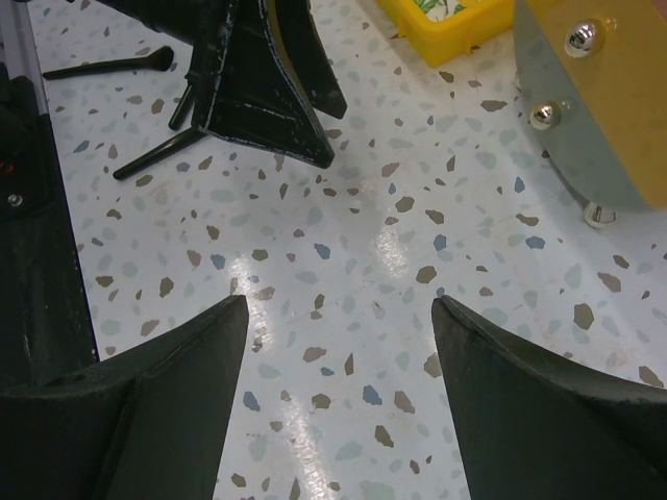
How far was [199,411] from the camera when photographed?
102 mm

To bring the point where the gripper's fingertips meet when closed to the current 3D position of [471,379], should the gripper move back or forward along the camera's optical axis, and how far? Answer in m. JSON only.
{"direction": "back", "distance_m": 0.044}

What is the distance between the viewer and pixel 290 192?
410 mm

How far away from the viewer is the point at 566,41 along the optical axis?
0.261 meters

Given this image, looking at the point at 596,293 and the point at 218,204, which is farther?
the point at 218,204

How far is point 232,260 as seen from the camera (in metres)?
0.395

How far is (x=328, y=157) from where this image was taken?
261 mm

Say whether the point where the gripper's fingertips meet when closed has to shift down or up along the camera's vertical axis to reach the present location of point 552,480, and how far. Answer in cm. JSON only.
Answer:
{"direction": "down", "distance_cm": 2.0}

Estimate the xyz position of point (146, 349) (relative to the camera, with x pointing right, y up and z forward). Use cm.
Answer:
(-4.5, -2.2, 9.5)

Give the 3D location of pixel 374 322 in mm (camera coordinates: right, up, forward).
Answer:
(28, -57, 355)

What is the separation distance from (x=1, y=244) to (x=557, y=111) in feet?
1.827

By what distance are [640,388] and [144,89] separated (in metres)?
0.554

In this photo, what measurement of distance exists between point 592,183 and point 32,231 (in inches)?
21.27

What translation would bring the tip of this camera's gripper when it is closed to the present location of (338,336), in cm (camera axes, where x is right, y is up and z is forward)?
(-0.2, -5.2, 20.6)

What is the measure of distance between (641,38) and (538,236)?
170 millimetres

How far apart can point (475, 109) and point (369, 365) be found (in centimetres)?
27.1

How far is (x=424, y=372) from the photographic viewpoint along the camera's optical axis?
33.5cm

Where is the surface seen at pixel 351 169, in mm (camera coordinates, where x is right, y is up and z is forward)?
(10, 86, 408)

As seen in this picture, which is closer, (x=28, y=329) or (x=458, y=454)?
(x=458, y=454)

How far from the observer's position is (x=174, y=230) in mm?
416

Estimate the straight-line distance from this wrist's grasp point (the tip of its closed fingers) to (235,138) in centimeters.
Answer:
14.5

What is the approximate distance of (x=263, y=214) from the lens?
407 mm

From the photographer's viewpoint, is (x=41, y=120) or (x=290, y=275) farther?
(x=41, y=120)

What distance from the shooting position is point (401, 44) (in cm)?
45.0

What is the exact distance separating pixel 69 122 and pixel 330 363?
43.0 centimetres

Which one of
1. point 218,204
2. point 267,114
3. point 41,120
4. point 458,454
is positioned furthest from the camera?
point 41,120

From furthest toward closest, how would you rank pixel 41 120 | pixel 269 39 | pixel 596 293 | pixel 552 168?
pixel 41 120
pixel 552 168
pixel 596 293
pixel 269 39
